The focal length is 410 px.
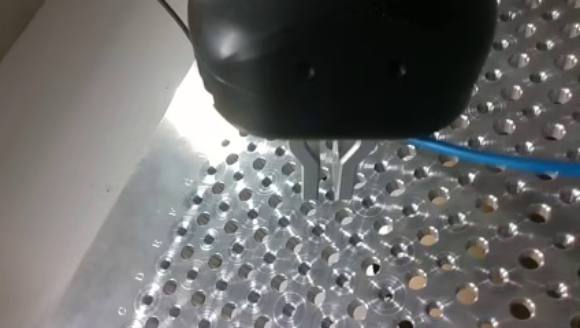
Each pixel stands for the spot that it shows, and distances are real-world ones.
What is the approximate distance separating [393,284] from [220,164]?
0.12 metres

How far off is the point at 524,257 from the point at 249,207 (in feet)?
0.44

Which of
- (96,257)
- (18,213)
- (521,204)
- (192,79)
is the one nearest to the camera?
(521,204)

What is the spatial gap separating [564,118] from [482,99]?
3.6 centimetres

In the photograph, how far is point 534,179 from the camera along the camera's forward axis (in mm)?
179

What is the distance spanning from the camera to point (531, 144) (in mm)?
186

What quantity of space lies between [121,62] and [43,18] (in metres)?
0.82

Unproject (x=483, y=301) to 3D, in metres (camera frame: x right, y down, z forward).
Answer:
(0.074, 0.049, 0.165)

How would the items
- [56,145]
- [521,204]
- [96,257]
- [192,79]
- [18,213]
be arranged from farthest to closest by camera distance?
[56,145], [18,213], [192,79], [96,257], [521,204]

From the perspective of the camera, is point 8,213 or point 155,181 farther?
point 8,213

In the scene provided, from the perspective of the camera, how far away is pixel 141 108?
1.45m

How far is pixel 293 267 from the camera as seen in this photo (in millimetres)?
202

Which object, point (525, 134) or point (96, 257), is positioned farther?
point (96, 257)

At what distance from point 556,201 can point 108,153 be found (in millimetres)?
1430

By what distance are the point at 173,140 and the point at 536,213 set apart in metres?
0.21

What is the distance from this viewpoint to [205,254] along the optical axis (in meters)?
0.22

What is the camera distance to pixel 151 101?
144.6 cm

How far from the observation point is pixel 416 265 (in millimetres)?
181

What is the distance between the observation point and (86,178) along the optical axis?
4.536 feet

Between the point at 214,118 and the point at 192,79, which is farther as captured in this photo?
the point at 192,79

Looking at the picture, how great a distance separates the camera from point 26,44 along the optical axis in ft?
6.62

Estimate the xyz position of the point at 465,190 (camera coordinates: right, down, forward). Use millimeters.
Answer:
(77, 6, 187)

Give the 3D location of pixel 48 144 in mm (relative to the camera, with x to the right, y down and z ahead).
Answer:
(-917, -122, 1554)
